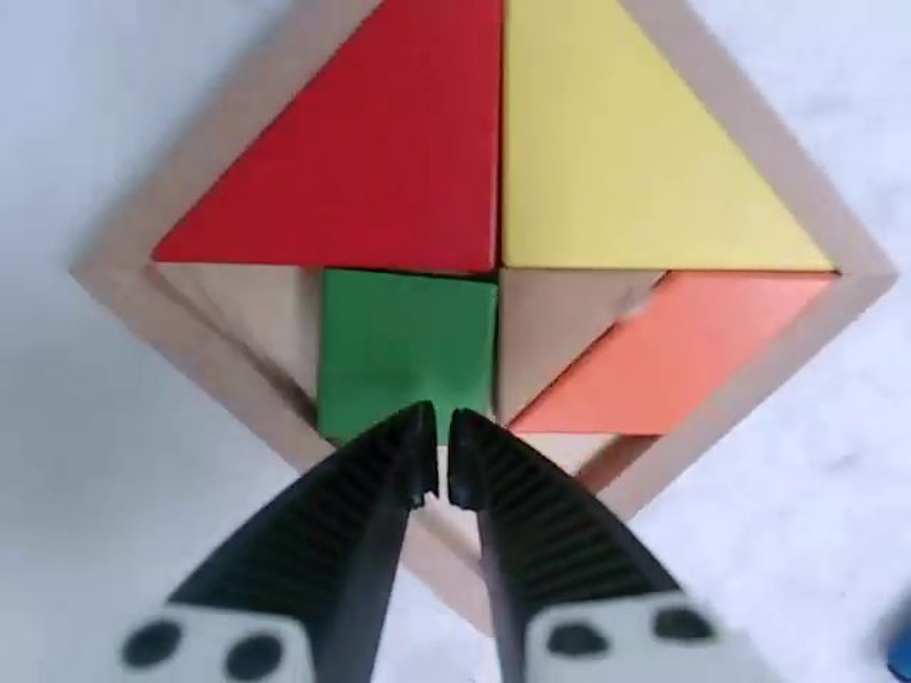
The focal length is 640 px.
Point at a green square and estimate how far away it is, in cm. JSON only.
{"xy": [406, 349], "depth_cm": 13.7}
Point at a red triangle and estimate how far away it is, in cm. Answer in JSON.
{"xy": [363, 158], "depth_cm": 12.7}
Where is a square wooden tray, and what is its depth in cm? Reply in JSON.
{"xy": [116, 275], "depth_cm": 13.5}
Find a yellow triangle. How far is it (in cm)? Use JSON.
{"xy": [627, 158], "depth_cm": 12.8}
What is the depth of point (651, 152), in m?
0.128
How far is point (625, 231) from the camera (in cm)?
13.0
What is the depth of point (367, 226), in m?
0.130
